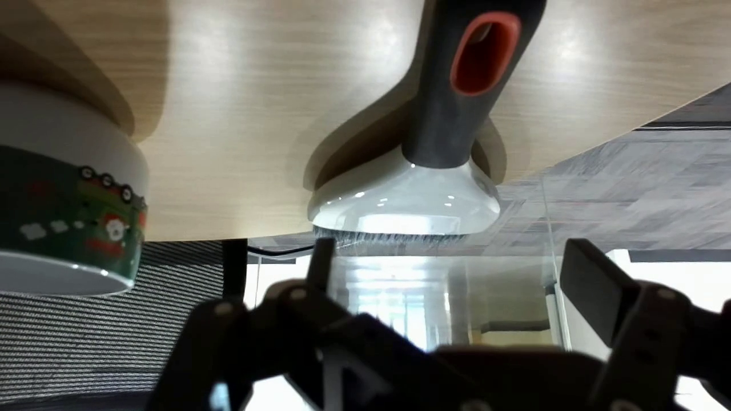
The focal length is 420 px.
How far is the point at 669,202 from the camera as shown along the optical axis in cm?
243.8

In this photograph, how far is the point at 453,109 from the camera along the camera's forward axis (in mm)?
175

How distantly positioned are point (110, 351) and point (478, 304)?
3716 mm

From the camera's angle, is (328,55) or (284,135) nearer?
(328,55)

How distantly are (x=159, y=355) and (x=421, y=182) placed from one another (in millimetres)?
669

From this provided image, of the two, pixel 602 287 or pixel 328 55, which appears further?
pixel 328 55

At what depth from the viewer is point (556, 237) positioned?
3112 mm

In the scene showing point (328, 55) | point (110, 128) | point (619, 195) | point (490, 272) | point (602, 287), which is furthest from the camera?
point (490, 272)

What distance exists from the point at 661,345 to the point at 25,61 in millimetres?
262

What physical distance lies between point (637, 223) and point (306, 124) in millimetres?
3157

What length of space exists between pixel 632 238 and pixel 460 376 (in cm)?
366.4

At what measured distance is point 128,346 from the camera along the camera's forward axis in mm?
666

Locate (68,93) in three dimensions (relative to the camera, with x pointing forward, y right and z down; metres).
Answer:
(0.215, -0.154, -0.058)

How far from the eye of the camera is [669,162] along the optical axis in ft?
6.434

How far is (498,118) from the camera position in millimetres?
234

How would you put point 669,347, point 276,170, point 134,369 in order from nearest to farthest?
point 669,347 < point 276,170 < point 134,369

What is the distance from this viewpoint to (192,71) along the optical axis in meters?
0.198

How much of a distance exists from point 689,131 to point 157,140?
2.040 meters

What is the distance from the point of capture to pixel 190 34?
0.177 metres

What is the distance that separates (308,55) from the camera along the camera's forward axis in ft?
0.615

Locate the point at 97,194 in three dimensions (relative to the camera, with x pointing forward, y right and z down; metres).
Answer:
(0.198, -0.128, -0.006)

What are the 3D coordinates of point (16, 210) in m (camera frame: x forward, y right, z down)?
(0.171, -0.144, 0.001)

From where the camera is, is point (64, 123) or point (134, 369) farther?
point (134, 369)
